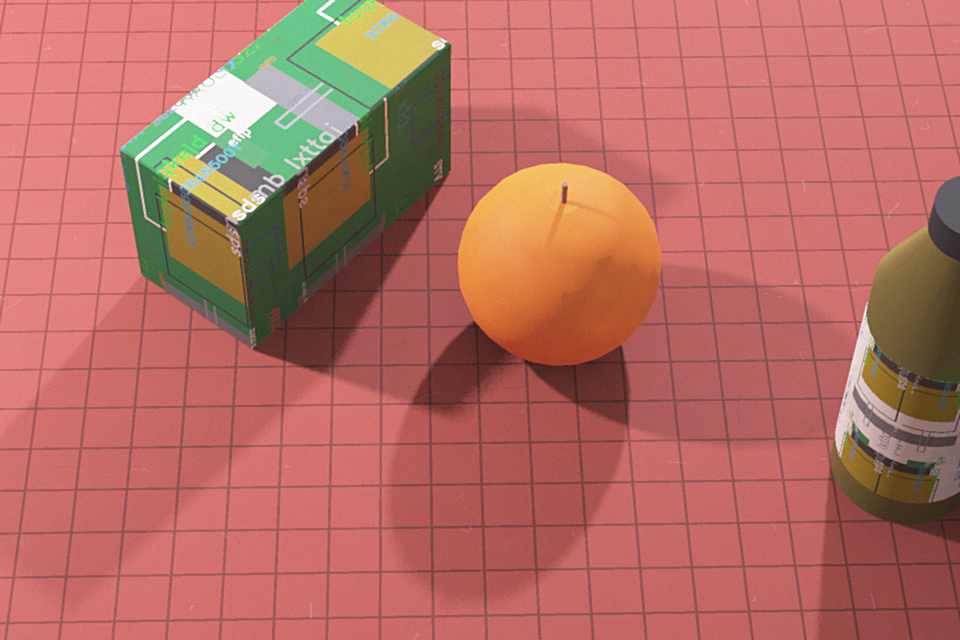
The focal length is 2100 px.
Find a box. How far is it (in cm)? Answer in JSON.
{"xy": [289, 161], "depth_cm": 83.6}
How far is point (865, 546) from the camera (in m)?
0.820
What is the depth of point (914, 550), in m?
0.819
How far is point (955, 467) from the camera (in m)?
0.800
